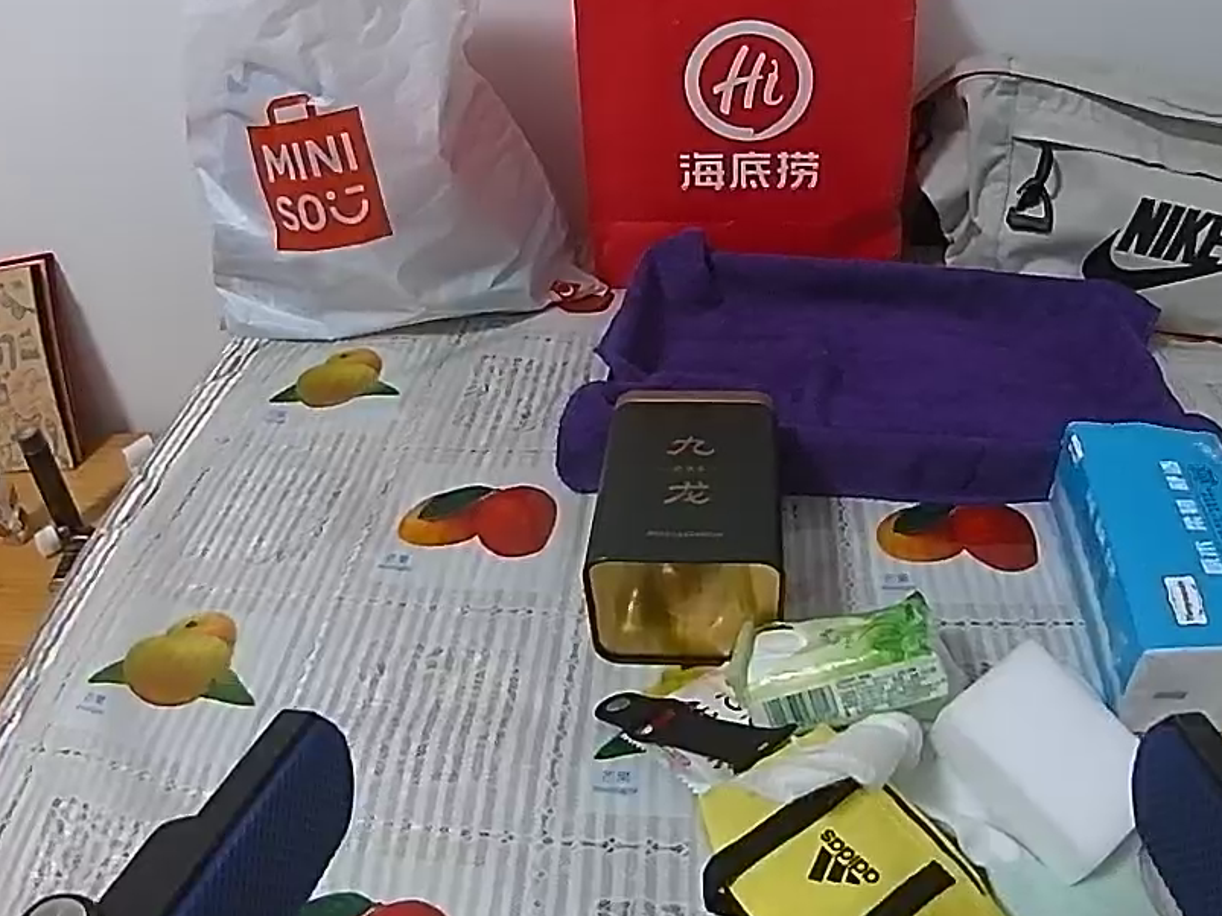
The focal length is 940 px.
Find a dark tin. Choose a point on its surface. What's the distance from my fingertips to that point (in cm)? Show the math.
Where the fingertips would meet: pixel (743, 695), depth ≈ 13.1 cm
Dark tin: pixel (687, 531), depth ≈ 37.5 cm
Forward = object depth - fingertip depth = 37.5 - 13.1 = 24.4 cm
Right of the fingertips ≈ -2.3 cm
Down from the fingertips ≈ -0.3 cm
Distance = √(forward² + right² + down²) = √(24.4² + (-2.3)² + (-0.3)²) = 24.5 cm
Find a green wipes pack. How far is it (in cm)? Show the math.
Pixel: (839, 659)
Edges: (731, 696), (942, 653)
Size in pixels = √((942 - 731)² + (696 - 653)²) = 215 px
Real size ≈ 8.0 cm
Depth = focal length · real size / size in pixels = 940 · 8.0 / 215 = 35.0 cm
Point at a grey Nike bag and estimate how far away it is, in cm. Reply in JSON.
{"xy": [1143, 218], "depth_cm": 60.9}
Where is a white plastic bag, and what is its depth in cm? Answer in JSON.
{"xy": [337, 110], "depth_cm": 48.9}
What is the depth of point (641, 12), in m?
0.560
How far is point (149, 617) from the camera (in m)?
0.396
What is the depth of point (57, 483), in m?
0.660
